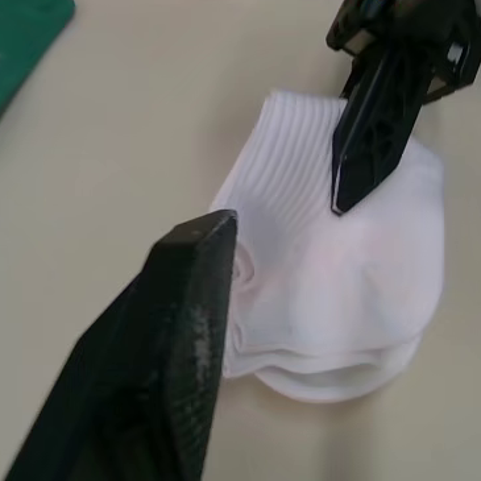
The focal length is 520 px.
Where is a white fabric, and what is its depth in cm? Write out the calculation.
Position in the image: (334, 299)
Edge pixels: (328, 99), (328, 399)
Size in pixels = 399 - 99 = 300 px
Real size: about 11.4 cm
Distance from the camera = focal length * real size / size in pixels = 520 * 11.4 / 300 = 19.8 cm
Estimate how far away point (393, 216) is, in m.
0.204
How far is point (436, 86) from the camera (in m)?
0.226
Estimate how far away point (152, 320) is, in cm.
6.3
